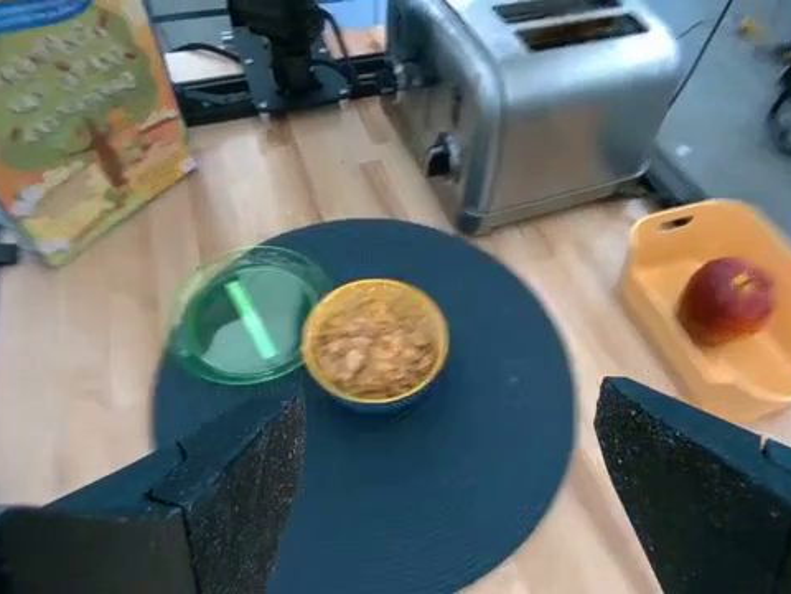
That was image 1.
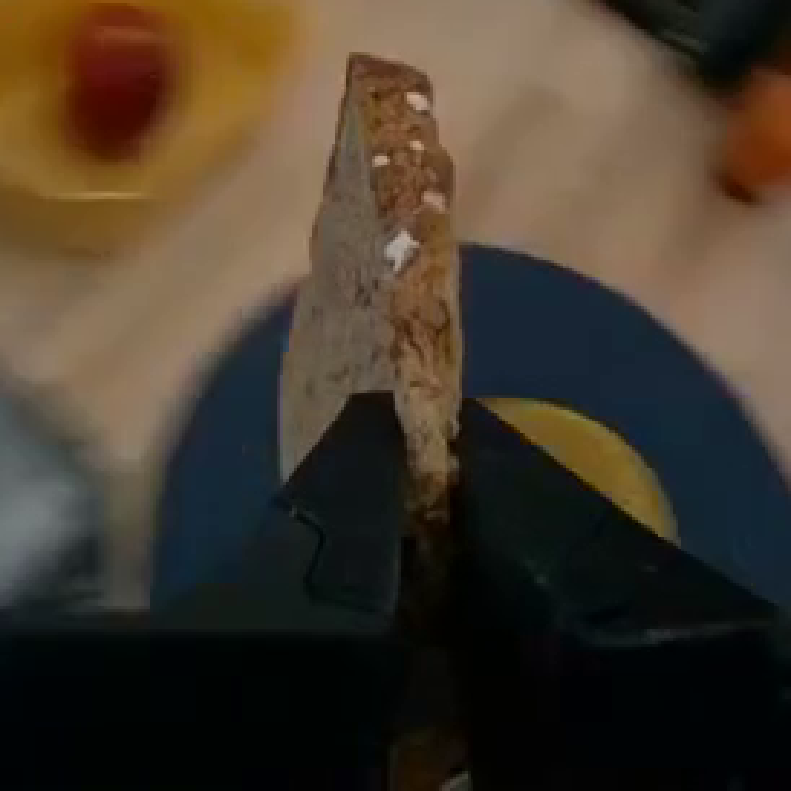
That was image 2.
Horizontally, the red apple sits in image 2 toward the left.
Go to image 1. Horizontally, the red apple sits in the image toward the right.
